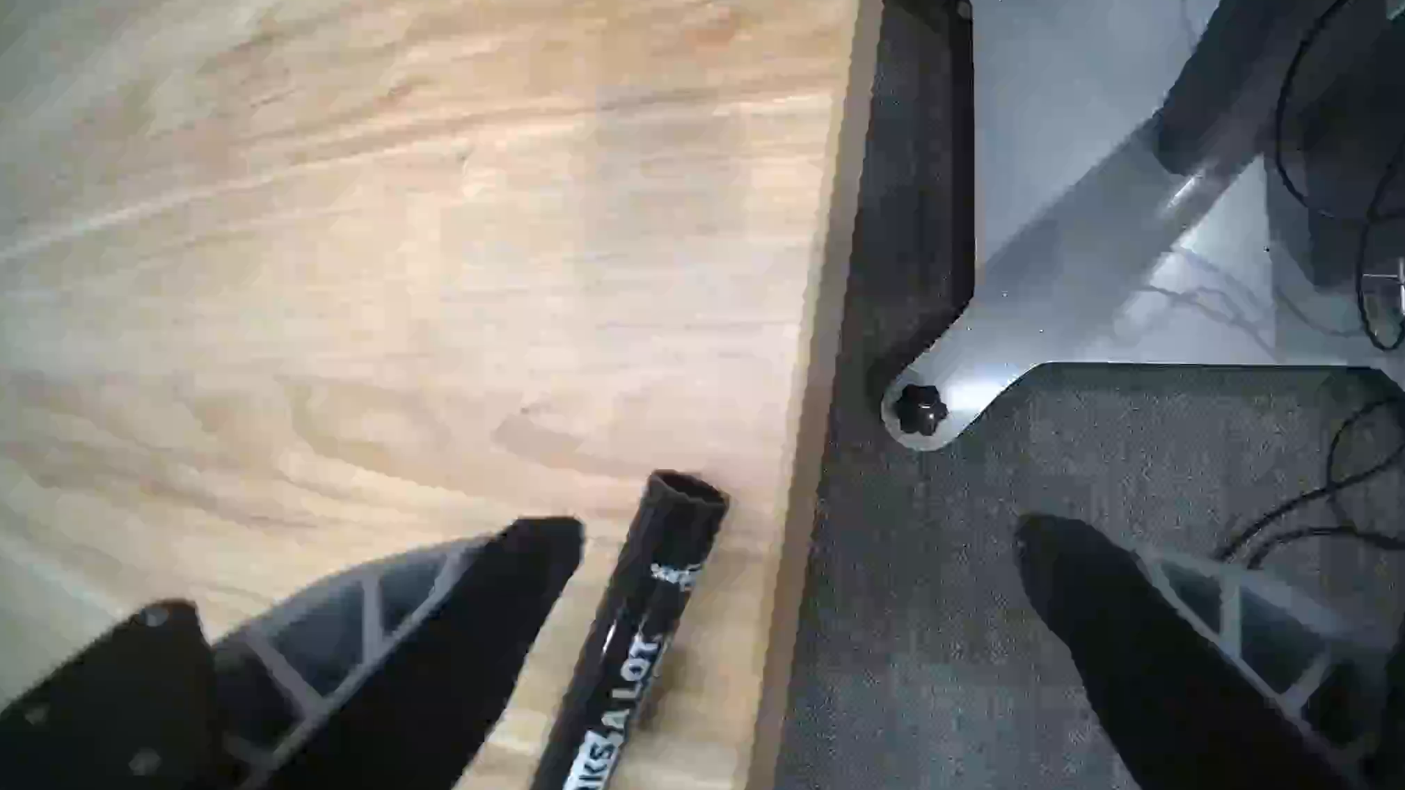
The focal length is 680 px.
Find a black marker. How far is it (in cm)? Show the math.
Location: (605, 731)
Endpoints: (553, 726), (622, 753)
Size in pixels = √((622 - 553)² + (753 - 726)²) = 74 px
True size ≈ 1.7 cm
Depth = focal length × true size / size in pixels = 680 × 1.7 / 74 = 15.6 cm
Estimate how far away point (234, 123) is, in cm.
22.0
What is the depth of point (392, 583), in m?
0.079
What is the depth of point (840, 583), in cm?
88.8
